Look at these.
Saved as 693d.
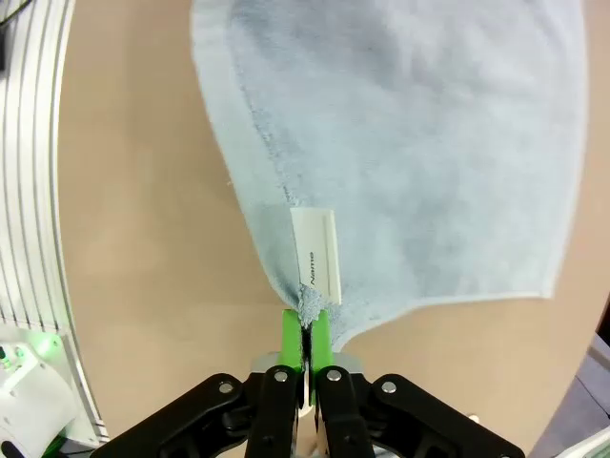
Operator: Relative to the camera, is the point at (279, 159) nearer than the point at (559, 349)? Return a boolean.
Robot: true
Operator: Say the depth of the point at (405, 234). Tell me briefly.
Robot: That's 25.0 centimeters.
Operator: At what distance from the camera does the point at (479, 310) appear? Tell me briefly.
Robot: 28.7 centimeters from the camera.
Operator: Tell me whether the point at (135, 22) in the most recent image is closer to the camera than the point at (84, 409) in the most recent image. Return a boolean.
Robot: true
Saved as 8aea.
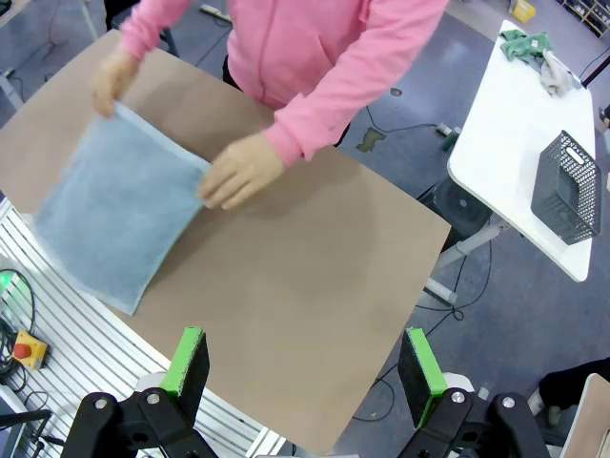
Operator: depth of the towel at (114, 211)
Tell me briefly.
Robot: 54.1 centimeters or so.
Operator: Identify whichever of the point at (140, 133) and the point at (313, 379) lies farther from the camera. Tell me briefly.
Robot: The point at (313, 379) sits farther back.
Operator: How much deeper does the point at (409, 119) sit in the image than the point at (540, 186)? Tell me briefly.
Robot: The point at (409, 119) is 118.0 centimeters farther back.
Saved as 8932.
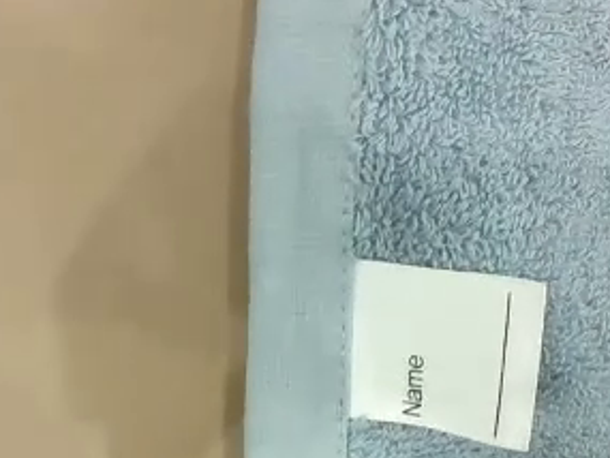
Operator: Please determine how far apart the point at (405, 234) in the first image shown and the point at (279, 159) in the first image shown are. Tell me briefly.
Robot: Just about 10.9 centimeters.
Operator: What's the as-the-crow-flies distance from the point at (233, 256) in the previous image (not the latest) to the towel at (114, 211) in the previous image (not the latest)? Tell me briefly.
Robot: roughly 25.3 centimeters
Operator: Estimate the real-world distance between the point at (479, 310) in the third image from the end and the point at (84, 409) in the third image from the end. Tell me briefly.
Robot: ~58.4 centimeters
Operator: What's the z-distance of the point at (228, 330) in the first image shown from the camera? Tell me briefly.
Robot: Maybe 26.6 centimeters.
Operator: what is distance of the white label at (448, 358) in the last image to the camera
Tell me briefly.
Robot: Approximately 13.6 centimeters.
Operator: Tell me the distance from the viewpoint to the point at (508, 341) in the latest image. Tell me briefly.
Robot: It's 13.3 centimeters away.
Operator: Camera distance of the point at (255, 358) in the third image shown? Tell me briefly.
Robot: Estimated at 13.9 centimeters.
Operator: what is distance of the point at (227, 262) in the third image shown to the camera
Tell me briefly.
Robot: 13.6 centimeters from the camera.
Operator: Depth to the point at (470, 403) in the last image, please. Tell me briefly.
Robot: About 13.7 centimeters from the camera.
